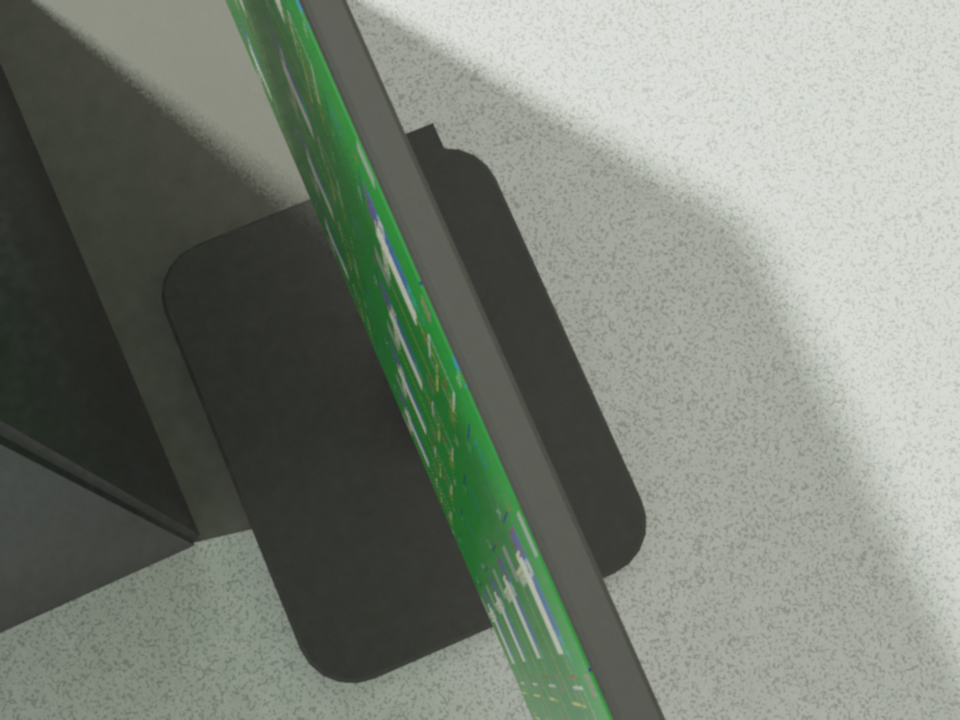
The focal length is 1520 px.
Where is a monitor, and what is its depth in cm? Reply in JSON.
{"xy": [449, 381], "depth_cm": 32.1}
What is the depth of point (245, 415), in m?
0.706
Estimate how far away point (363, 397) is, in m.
0.709
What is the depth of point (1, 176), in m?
0.582
